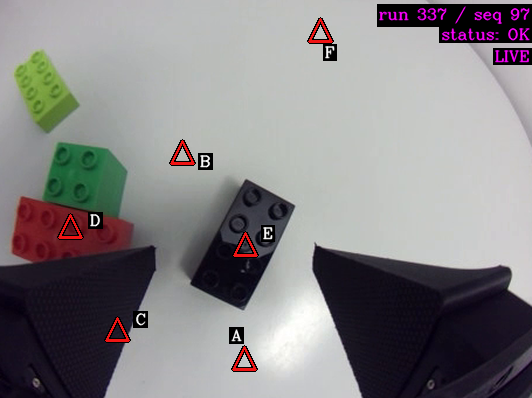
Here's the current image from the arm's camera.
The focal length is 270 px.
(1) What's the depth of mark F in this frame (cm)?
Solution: 20.3 centimeters
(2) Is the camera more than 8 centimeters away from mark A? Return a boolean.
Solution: true
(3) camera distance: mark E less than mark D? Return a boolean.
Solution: false
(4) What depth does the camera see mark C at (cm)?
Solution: 7.3 centimeters
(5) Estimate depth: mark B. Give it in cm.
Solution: 15.5 centimeters
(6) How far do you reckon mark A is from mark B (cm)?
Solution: 13.3 centimeters
